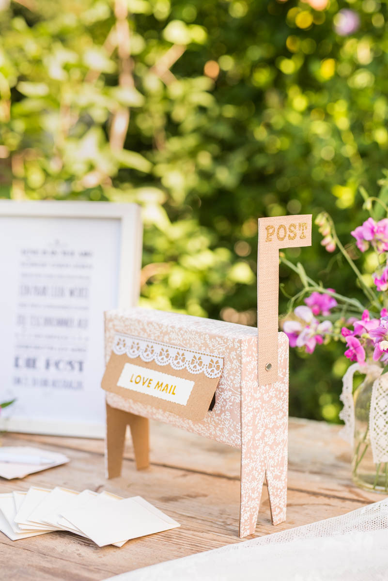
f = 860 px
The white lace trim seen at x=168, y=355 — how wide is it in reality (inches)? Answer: 0.9in
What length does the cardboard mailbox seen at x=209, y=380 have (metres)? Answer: 0.354m
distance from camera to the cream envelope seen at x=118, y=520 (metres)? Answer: 0.963m
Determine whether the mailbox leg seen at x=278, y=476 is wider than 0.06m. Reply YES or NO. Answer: NO
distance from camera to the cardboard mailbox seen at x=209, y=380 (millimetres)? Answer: 950mm
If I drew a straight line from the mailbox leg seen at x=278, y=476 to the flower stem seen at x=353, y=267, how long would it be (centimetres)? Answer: 28.1cm
